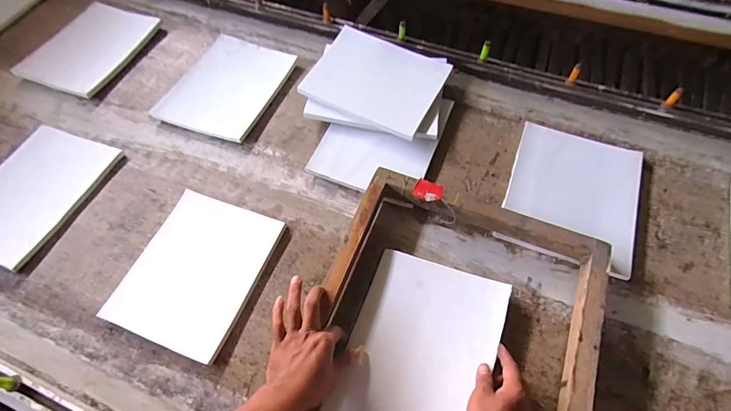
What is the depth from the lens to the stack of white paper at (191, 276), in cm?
66.2
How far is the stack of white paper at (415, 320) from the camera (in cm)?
57.6
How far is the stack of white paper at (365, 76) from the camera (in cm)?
82.2
